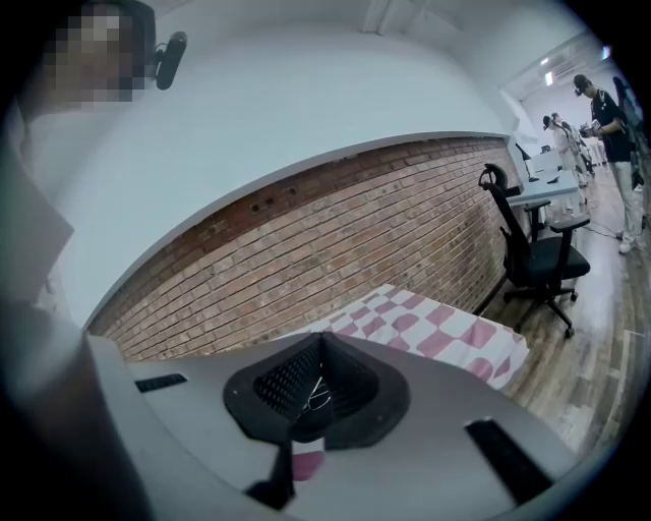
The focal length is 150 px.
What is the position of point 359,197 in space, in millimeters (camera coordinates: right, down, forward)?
(169, -306, 741)

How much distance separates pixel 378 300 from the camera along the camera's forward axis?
2.082 ft

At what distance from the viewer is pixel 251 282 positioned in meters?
0.68

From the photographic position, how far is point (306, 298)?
2.353ft

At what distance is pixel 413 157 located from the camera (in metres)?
0.79

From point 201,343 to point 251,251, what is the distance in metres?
0.60

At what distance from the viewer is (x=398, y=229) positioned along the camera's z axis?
777mm

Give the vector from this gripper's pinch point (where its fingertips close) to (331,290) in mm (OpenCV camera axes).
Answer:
(31, 103, 626)

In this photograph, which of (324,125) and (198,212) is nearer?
(198,212)

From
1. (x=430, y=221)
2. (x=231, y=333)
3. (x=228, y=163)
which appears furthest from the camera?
(x=430, y=221)

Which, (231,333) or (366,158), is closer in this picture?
(231,333)

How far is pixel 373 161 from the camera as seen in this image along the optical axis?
0.75 m

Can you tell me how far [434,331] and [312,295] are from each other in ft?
1.71

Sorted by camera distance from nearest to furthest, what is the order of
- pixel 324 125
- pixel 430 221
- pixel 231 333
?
pixel 324 125, pixel 231 333, pixel 430 221

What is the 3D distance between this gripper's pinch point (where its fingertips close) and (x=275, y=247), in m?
0.64

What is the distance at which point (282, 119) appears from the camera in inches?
21.02

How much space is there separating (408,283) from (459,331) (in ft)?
1.73

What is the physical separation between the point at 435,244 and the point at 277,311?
3.189 ft

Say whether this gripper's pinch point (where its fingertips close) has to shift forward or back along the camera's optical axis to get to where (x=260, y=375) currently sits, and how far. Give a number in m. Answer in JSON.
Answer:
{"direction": "back", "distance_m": 0.058}

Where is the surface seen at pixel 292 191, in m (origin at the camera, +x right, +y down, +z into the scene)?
(-0.161, -0.317, 0.692)

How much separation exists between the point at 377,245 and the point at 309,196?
0.42m

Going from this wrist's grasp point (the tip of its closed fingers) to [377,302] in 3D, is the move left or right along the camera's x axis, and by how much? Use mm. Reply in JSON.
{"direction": "right", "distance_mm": 228}

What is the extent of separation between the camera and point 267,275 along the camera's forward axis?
2.257 ft

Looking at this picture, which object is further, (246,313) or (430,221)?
(430,221)

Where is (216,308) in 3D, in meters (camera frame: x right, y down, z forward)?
(-0.550, 0.253, 0.653)

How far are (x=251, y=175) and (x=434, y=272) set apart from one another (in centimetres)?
108.2

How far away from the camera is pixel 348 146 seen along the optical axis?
0.58 meters
